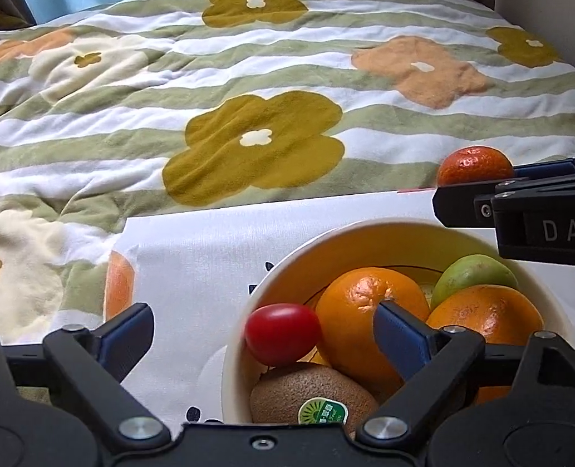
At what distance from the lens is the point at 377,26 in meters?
0.879

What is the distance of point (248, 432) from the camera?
0.211ft

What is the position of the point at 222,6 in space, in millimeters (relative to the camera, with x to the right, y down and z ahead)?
(-158, -574, 934)

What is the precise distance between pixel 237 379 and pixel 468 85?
77.8cm

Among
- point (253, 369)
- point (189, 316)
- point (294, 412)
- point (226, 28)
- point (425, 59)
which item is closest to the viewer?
point (294, 412)

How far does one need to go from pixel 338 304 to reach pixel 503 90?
78.6cm

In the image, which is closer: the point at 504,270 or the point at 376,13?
the point at 504,270

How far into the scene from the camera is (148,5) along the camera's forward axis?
933 mm

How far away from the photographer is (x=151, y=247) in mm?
275

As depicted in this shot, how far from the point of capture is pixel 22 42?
0.805 meters

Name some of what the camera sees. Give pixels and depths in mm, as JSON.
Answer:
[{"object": "flowered striped quilt", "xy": [259, 96], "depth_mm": 684}, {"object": "kiwi", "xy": [315, 397], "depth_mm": 174}, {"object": "small red tomato", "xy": [283, 333], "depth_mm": 190}, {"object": "green fruit", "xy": [473, 274], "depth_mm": 206}, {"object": "white bowl", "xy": [329, 238], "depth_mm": 238}, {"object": "mandarin", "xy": [475, 166], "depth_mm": 174}]

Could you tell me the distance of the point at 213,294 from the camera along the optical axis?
0.831 feet

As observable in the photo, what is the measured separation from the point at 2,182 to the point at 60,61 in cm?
34.7

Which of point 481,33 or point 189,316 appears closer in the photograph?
point 189,316

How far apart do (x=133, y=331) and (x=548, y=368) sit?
122mm

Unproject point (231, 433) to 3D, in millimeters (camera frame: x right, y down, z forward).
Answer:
(-9, 34, 64)

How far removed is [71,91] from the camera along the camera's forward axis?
0.720 meters

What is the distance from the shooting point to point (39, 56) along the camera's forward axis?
2.469 ft
